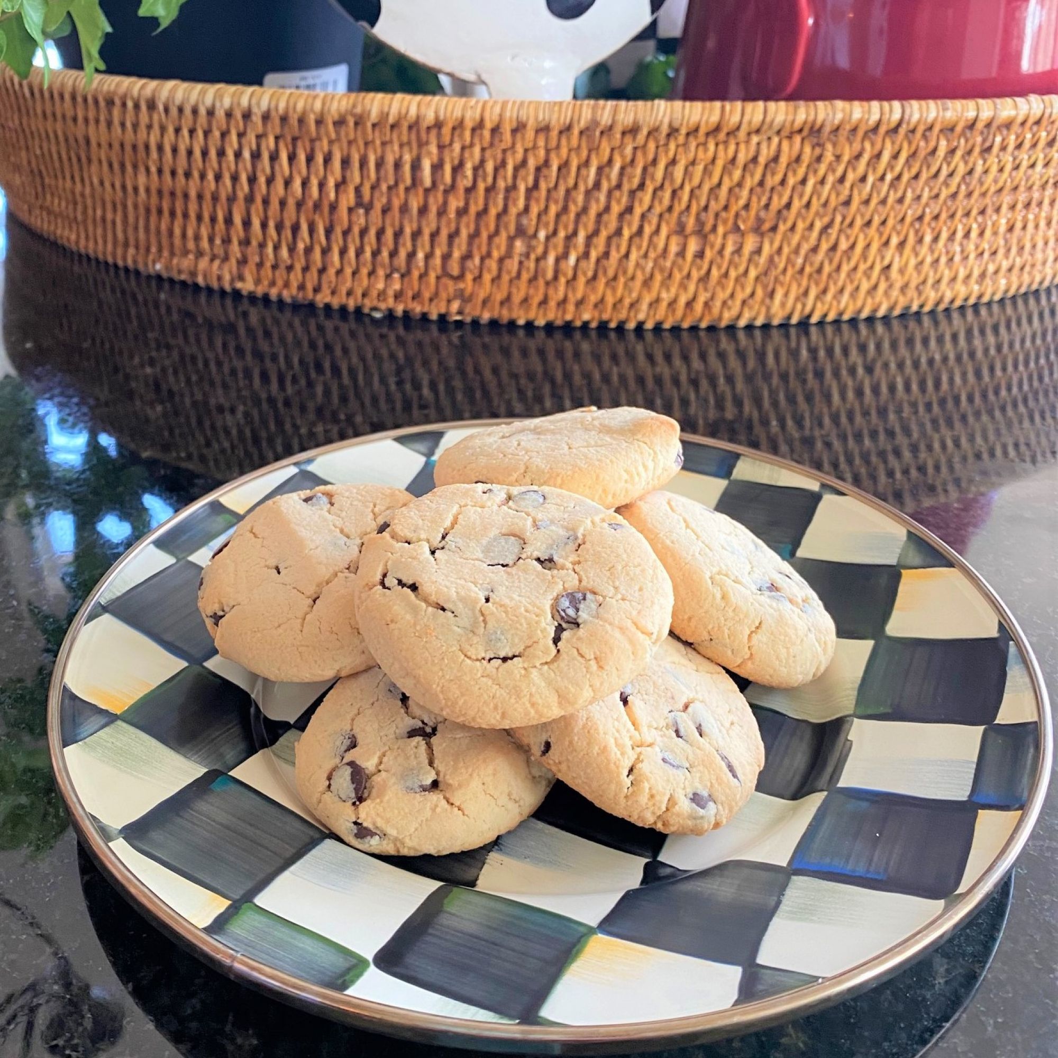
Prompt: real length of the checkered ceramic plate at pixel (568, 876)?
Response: 232 millimetres

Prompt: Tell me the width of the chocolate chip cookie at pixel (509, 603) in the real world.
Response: 76 millimetres

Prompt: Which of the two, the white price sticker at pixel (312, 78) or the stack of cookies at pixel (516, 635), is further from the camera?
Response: the white price sticker

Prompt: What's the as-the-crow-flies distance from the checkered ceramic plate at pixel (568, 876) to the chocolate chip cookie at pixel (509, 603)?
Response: 67 millimetres

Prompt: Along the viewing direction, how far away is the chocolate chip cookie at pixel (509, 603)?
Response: 371 millimetres

